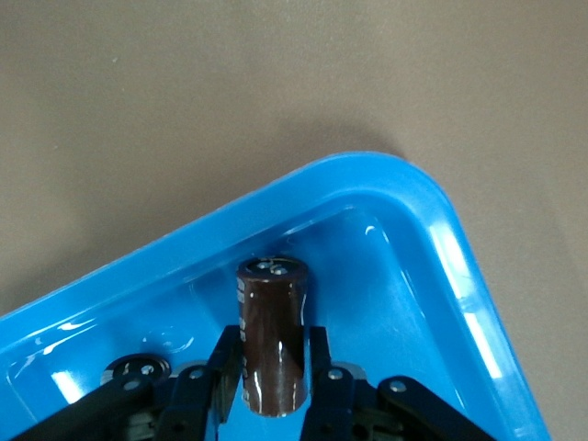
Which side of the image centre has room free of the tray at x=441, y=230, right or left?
left
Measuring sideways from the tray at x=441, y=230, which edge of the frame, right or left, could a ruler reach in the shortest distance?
right
